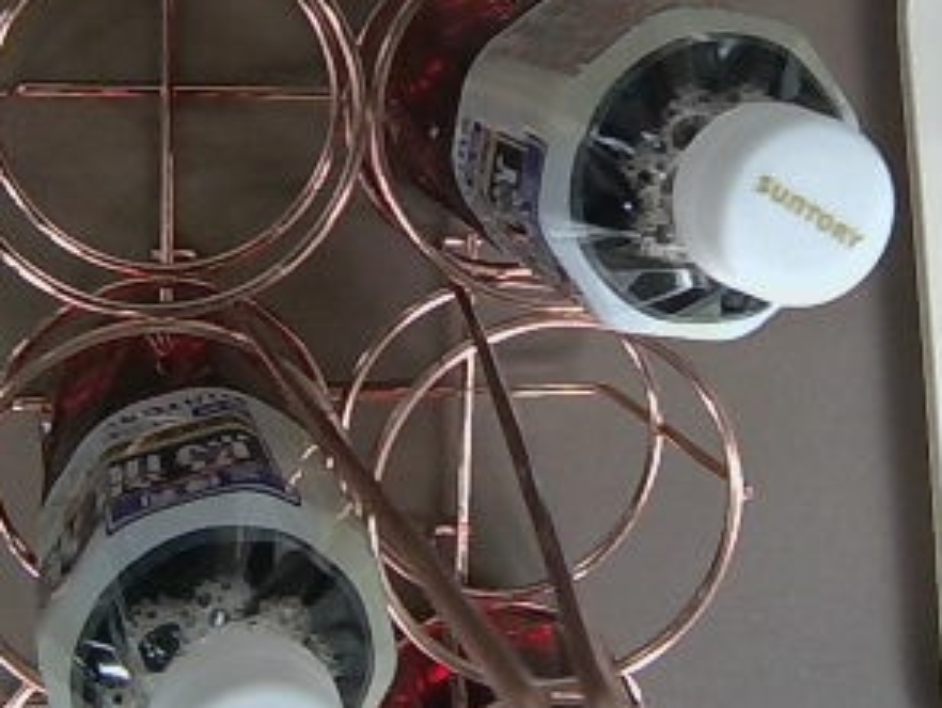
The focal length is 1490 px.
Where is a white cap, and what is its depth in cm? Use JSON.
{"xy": [786, 197], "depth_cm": 25.3}
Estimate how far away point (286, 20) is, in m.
0.428
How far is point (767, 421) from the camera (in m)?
0.471
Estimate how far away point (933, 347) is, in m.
0.472
